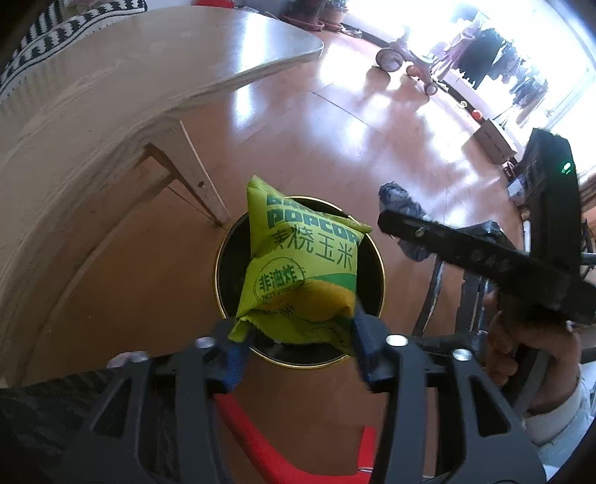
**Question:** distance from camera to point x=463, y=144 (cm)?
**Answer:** 140.3 cm from the camera.

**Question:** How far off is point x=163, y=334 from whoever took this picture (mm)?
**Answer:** 442 mm or so.

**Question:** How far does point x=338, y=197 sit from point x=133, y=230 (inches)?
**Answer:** Around 24.7 in, point to point.

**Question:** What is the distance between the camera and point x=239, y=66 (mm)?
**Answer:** Somewhere near 153 mm.

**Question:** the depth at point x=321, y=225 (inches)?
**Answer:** 4.1 in.

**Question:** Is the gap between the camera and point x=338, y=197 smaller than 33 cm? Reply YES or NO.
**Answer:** NO

